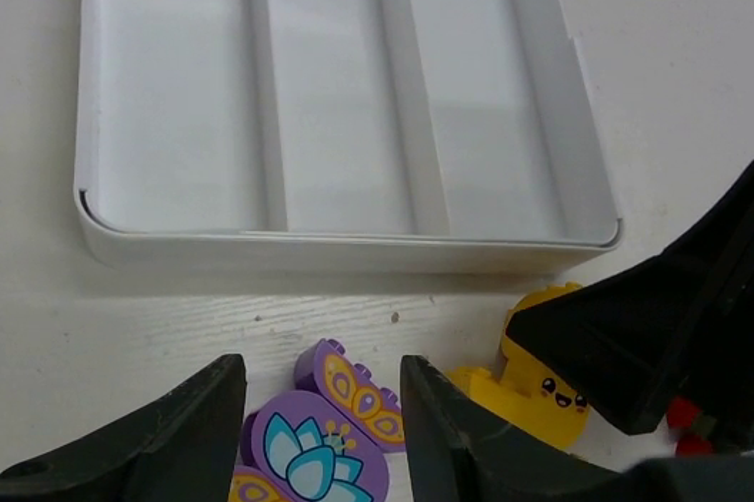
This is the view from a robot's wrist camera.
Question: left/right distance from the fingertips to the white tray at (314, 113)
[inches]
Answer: 0.5 inches to the left

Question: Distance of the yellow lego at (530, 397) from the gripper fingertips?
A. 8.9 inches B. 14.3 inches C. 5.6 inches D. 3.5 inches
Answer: C. 5.6 inches

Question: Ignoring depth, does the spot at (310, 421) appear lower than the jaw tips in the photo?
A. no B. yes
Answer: B. yes

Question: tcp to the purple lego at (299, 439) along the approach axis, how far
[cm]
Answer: 1.7 centimetres

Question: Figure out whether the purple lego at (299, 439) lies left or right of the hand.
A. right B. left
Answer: B. left

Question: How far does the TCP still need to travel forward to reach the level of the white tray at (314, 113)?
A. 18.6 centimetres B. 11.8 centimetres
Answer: A. 18.6 centimetres

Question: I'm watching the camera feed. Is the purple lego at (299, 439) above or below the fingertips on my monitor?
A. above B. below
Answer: B. below

